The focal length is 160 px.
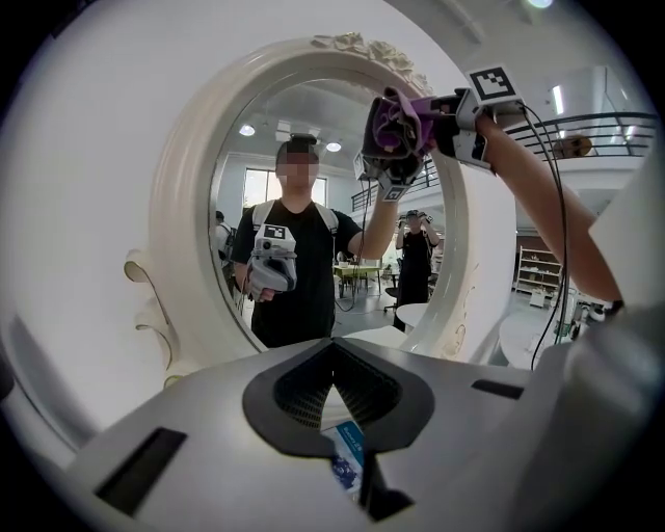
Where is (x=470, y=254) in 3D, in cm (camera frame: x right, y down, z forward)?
(30.9, -2.4, 28.3)

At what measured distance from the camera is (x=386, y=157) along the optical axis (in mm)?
248

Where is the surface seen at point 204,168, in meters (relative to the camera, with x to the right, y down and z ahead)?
(-0.116, -0.088, 0.106)

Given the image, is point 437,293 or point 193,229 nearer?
point 193,229

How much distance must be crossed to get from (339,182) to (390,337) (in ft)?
20.845

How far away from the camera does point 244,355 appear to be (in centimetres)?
13.9

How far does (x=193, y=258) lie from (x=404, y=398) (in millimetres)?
166

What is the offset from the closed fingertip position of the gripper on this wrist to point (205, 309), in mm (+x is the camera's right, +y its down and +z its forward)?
(-120, -14, 5)

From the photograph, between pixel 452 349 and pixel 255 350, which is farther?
pixel 452 349

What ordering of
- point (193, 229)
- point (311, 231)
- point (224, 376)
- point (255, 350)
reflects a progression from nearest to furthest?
point (224, 376) < point (193, 229) < point (255, 350) < point (311, 231)

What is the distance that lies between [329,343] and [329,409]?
20.9 cm

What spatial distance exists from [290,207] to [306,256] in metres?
0.212

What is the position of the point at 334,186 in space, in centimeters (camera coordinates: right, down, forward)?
(10.4, -313.8, 587.7)

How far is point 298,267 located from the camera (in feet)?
1.956

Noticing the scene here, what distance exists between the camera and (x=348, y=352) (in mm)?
86

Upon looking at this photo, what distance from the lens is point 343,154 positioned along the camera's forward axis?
531.1 centimetres

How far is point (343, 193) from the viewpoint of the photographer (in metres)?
5.957

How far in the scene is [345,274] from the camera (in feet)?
12.877

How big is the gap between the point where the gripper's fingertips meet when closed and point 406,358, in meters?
0.050

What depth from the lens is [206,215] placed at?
12.6 centimetres

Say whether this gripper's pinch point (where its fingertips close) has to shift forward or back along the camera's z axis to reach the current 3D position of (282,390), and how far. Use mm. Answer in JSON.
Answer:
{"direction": "back", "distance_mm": 51}

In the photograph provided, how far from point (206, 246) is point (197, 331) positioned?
0.264 feet

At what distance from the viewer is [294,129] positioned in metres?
4.028

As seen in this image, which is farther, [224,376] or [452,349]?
[452,349]

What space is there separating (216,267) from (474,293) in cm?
54.1

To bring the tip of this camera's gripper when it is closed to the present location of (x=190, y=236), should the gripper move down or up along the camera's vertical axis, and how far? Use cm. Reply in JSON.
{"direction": "up", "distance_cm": 7.7}

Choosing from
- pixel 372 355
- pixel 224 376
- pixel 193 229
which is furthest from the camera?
pixel 193 229
